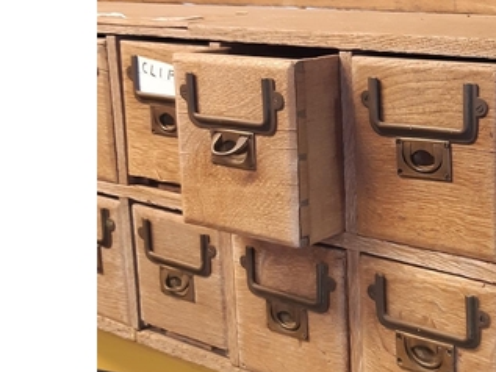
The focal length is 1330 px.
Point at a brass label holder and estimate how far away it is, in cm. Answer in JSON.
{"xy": [426, 139], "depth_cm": 104.3}
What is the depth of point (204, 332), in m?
1.248
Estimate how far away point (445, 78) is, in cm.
102.5
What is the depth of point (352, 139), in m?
1.089
